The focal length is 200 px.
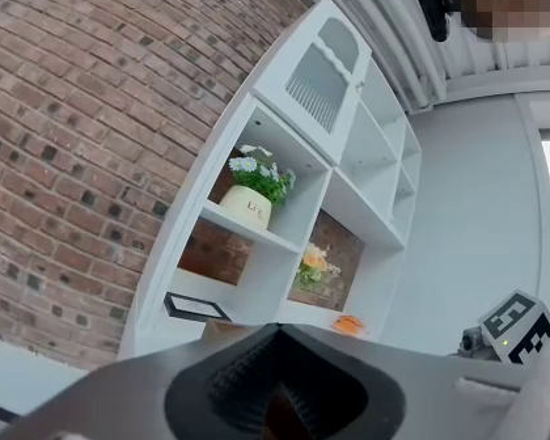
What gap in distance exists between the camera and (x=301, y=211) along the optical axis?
0.529 metres

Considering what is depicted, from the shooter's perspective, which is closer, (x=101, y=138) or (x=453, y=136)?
(x=101, y=138)

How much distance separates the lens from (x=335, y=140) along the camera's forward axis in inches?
20.37

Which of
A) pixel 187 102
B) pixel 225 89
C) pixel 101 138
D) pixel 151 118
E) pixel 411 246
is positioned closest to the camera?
pixel 101 138

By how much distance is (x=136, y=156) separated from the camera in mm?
510

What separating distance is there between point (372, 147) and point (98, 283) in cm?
114.1

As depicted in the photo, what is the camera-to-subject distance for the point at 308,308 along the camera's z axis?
2.715 ft

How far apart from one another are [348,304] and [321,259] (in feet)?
2.064

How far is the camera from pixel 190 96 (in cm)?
58.5

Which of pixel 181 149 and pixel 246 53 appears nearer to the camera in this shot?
pixel 181 149

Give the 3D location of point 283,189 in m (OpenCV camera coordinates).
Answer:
(0.021, -0.077, 0.490)

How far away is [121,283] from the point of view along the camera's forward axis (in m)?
0.494

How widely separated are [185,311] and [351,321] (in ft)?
2.642

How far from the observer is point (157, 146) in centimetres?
54.3

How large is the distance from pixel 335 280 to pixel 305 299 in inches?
9.79

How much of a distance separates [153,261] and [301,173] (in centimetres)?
45.6

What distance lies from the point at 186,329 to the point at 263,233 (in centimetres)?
25.5

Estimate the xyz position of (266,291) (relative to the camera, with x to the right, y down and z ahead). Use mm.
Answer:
(-23, 189, 501)

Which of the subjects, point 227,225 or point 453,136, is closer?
point 227,225

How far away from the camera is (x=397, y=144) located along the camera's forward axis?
854 mm

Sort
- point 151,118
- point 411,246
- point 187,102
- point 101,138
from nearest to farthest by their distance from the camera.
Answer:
1. point 101,138
2. point 151,118
3. point 187,102
4. point 411,246

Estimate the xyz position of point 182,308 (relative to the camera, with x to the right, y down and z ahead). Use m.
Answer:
(-0.206, 0.195, 0.392)

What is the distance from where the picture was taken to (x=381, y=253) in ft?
3.261
